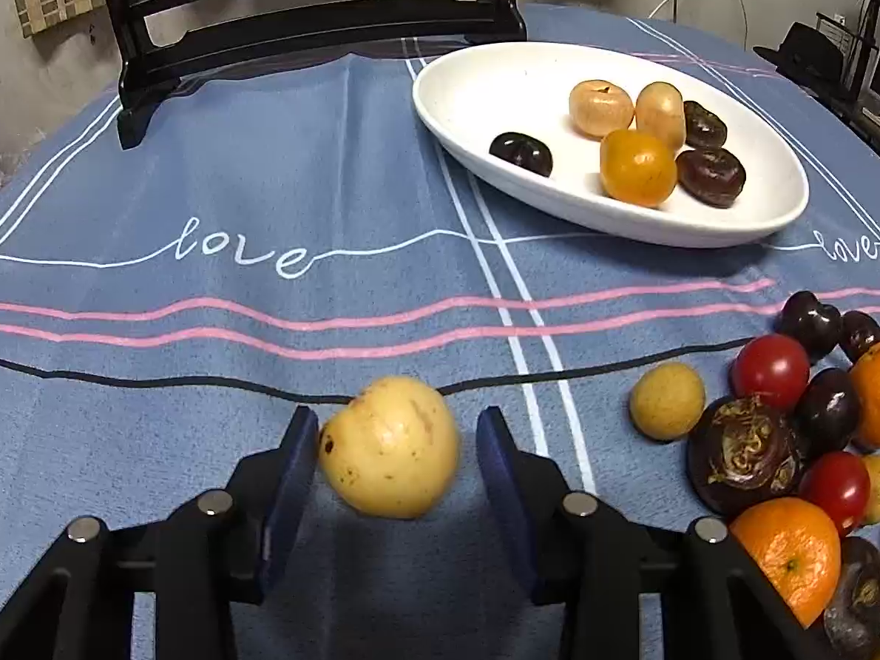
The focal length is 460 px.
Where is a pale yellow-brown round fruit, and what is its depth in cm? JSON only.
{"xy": [389, 450], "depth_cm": 9.8}
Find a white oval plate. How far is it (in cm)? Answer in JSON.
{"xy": [479, 93], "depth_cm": 28.7}
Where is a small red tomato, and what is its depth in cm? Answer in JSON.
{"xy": [771, 367], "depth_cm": 11.6}
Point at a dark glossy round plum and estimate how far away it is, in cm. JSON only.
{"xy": [520, 150], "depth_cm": 19.6}
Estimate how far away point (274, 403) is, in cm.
14.4
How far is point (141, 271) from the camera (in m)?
0.190
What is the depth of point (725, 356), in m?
0.146
